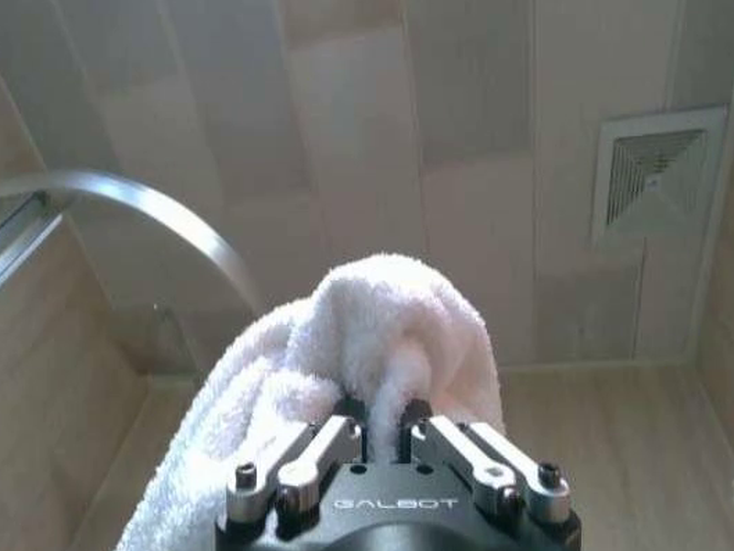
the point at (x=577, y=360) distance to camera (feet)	4.7
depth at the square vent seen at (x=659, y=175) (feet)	3.8
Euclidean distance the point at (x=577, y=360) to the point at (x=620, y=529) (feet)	1.4
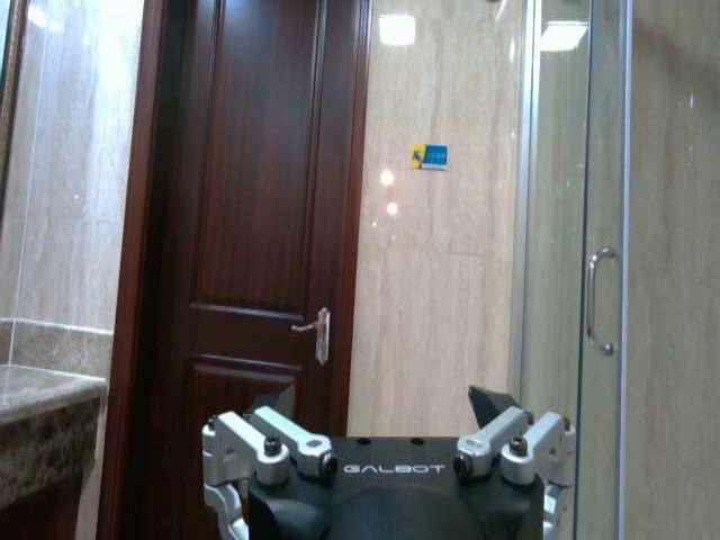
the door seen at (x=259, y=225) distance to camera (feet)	4.3
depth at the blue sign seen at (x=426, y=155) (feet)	4.0
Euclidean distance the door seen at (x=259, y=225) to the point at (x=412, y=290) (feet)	1.9
